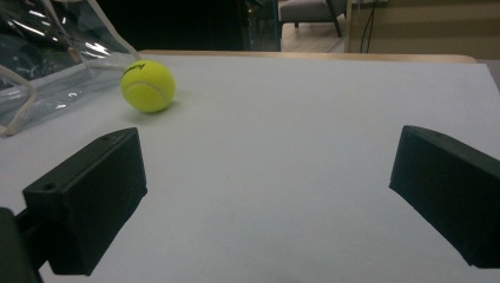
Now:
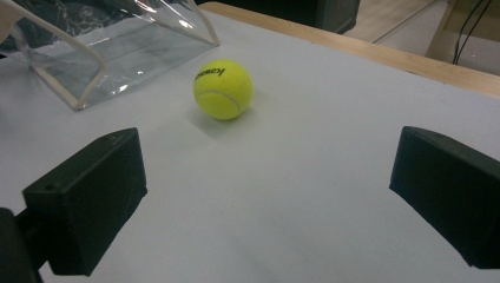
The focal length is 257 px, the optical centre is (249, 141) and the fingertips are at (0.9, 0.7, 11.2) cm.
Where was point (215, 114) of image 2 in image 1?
[142, 105]
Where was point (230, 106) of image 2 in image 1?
[154, 94]
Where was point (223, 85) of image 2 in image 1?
[144, 76]
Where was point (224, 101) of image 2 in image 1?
[148, 89]
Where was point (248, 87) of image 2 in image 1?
[168, 77]
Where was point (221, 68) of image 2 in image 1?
[141, 64]
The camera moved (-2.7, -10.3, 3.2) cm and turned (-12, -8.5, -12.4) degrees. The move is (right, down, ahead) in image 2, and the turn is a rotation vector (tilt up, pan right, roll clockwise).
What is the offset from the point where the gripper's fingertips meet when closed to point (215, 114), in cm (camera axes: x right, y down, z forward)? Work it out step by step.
Same point in image 1: (142, 105)
Lens distortion: small
Corrected for the turn = (142, 105) rotated by (12, 8.5, 12.4) degrees = (195, 32)
Disparity in y = 32 - 114 = -82 px
Pixels from centre = 32 - 141 = -109 px
Depth = (focal length * move down - pixels from centre * move ahead) / disparity = (257 * (-10.3) - (-109) * 3.2) / (-82) = (-2647.1 - (-348.8)) / (-82) = -2298.3 / (-82) = 28.0 cm
Right of the camera = (x - centre x) * depth / focal length = (215 - 249) * 28.0 / 257 = -3.7 cm
Down from the camera = (y - centre y) * depth / focal length = (114 - 141) * 28.0 / 257 = -2.9 cm
From the fingertips = (right, down, depth) - fingertips = (-3.7, -2.9, 28.0) - (0.9, 0.7, 11.2) = (-4.6, -3.6, 16.8) cm
Between the fingers? no
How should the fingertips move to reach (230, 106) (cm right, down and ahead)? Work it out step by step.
Same point in image 1: (154, 94)
Lens distortion: small
Corrected for the turn = (154, 94) rotated by (12, 8.5, 12.4) degrees = (209, 22)
Disparity in y = 22 - 106 = -84 px
Pixels from centre = 22 - 141 = -119 px
Depth = (focal length * move down - pixels from centre * move ahead) / disparity = (257 * (-10.3) - (-119) * 3.2) / (-84) = (-2647.1 - (-380.8)) / (-84) = -2266.3 / (-84) = 27.0 cm
Right of the camera = (x - centre x) * depth / focal length = (230 - 249) * 27.0 / 257 = -2.0 cm
Down from the camera = (y - centre y) * depth / focal length = (106 - 141) * 27.0 / 257 = -3.7 cm
From the fingertips = (right, down, depth) - fingertips = (-2.0, -3.7, 27.0) - (0.9, 0.7, 11.2) = (-2.9, -4.4, 15.8) cm
Between the fingers? no
